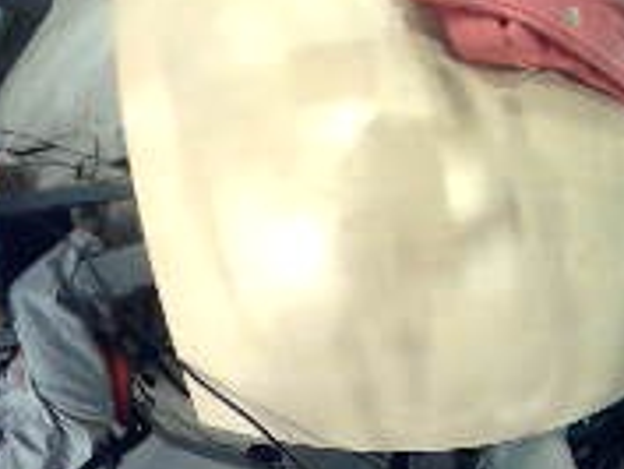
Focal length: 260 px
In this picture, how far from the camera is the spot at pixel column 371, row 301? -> 20.6 centimetres.
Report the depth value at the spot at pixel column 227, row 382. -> 25.5 centimetres.
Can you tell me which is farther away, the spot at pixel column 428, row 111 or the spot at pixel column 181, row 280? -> The spot at pixel column 181, row 280.
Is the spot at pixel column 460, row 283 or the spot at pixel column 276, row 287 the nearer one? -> The spot at pixel column 460, row 283.
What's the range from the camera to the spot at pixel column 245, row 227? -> 21.8 centimetres.
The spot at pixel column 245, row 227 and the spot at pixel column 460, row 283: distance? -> 17.6 centimetres.
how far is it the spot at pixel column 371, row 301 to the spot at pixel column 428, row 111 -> 14.6 centimetres.
